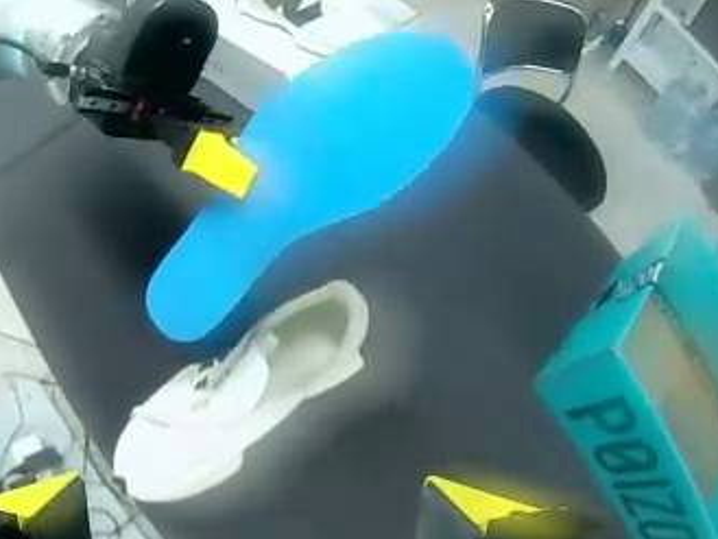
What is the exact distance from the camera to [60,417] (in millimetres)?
963

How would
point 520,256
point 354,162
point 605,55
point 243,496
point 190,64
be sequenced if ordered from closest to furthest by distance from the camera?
point 354,162
point 190,64
point 243,496
point 520,256
point 605,55

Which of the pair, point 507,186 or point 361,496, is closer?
point 361,496

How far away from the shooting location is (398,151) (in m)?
0.22

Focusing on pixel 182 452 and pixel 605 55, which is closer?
pixel 182 452

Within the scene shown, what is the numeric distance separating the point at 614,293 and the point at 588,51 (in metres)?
2.48

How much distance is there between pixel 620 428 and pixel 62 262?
66.8 cm

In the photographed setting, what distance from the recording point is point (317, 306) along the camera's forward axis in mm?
417

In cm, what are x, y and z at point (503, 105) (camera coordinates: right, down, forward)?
(36.0, -39.3, 103.1)

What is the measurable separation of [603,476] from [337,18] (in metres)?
0.73

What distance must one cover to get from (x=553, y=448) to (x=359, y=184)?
1.444ft

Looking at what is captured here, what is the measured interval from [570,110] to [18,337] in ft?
8.01

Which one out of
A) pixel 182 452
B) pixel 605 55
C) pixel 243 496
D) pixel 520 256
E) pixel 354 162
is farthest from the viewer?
pixel 605 55

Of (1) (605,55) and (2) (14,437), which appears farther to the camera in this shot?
(1) (605,55)

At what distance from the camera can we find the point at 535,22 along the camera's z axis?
35.25 inches

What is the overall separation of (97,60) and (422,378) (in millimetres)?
437

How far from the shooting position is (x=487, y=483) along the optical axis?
1.530ft

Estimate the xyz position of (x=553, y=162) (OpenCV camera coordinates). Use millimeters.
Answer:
(458, -251, 988)

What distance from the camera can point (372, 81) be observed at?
22.0cm

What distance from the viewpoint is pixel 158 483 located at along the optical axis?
1.153 feet

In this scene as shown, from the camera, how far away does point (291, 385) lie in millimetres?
382

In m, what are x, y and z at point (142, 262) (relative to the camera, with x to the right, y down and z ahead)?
(-0.247, -0.011, 0.490)

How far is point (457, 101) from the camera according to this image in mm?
208
